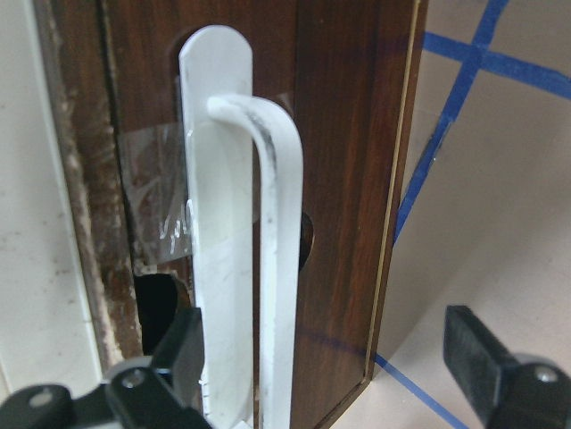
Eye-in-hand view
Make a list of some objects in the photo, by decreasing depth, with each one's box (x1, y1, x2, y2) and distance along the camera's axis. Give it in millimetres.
1. brown wooden door: [36, 0, 426, 429]; 194 mm
2. white door handle: [179, 26, 302, 429]; 131 mm

